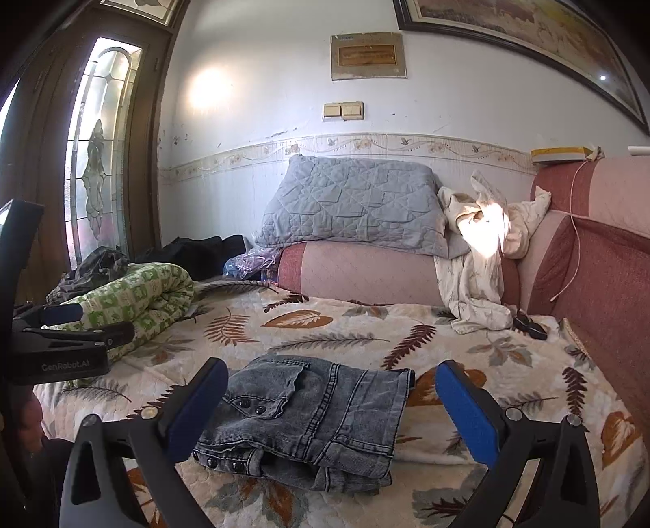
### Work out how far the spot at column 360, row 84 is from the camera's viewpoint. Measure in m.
Approx. 0.791 m.

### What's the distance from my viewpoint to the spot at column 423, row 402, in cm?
Approx. 35.2 cm.

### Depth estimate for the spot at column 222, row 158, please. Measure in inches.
Approx. 40.5 in.

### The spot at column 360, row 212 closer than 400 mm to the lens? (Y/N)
N.

